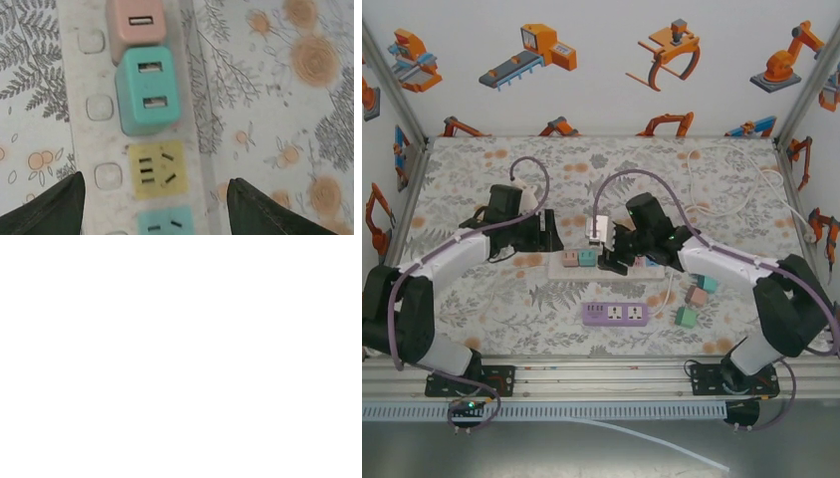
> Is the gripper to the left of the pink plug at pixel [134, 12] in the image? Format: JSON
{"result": false}
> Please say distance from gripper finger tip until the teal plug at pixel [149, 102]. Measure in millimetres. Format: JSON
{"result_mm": 53}
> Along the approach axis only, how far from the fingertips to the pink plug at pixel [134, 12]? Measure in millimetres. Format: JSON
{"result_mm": 87}
